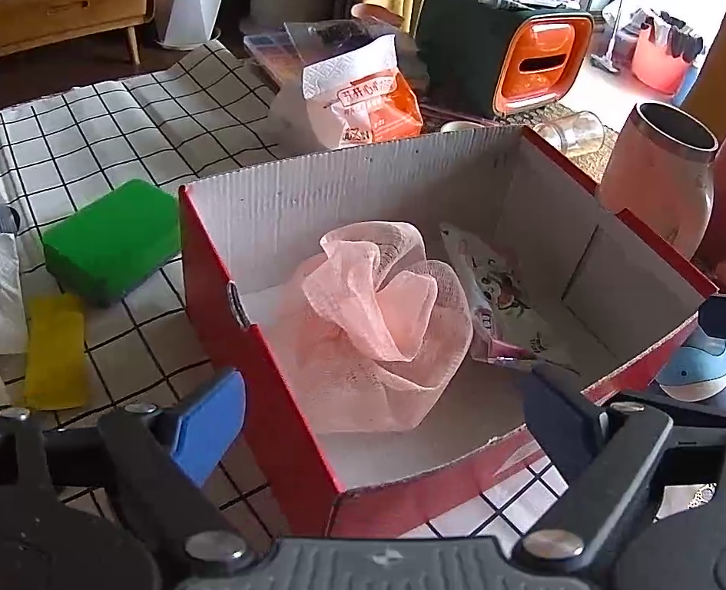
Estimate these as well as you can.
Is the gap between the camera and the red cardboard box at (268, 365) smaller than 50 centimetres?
Yes.
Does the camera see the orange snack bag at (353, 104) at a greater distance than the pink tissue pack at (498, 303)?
Yes.
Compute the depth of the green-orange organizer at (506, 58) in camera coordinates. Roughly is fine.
Around 57 centimetres.
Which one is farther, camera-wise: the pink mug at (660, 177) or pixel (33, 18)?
Pixel (33, 18).
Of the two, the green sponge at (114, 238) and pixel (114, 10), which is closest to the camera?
The green sponge at (114, 238).
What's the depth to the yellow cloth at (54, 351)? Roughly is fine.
Around 33 centimetres.
